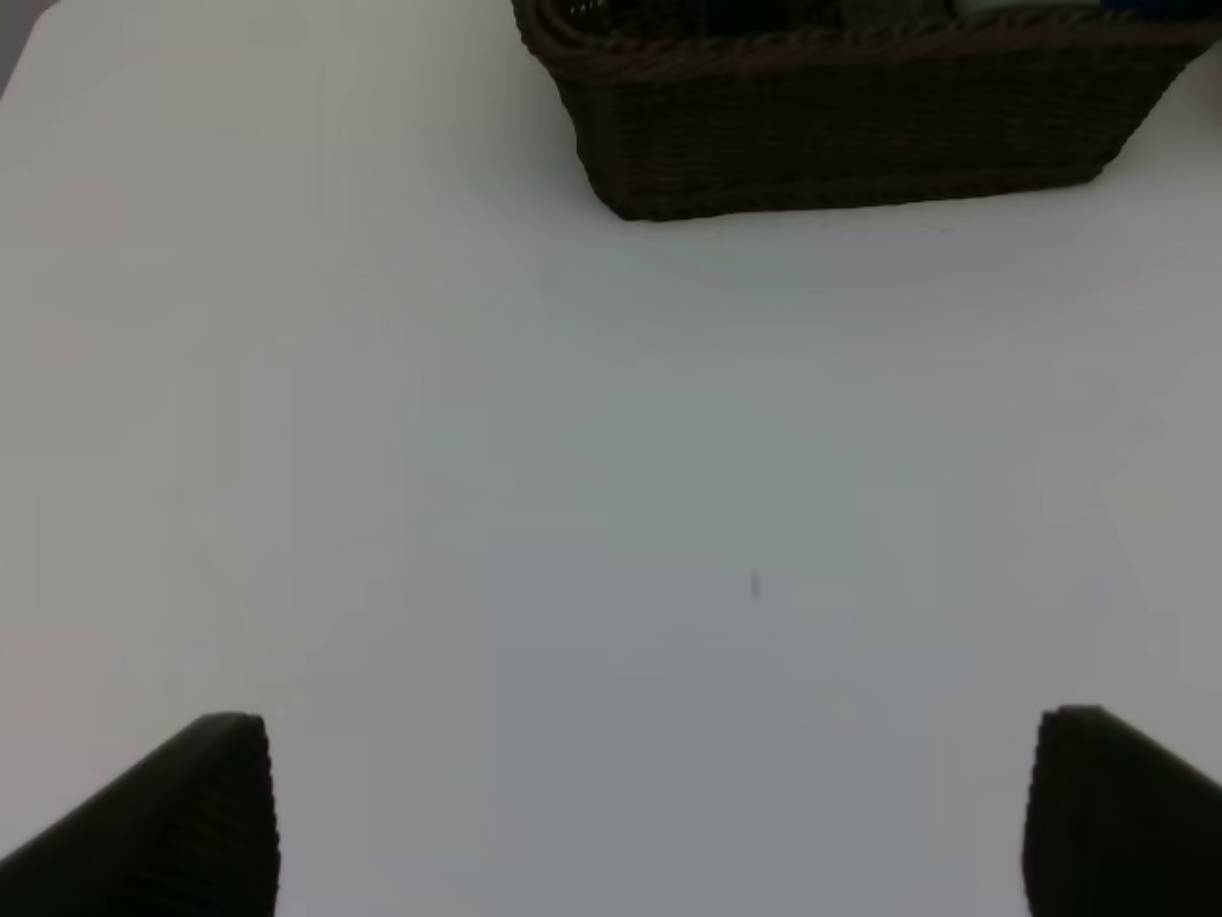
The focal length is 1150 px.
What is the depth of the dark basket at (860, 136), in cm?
47.6
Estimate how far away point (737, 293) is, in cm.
50.2
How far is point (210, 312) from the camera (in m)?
0.494
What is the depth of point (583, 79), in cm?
44.0
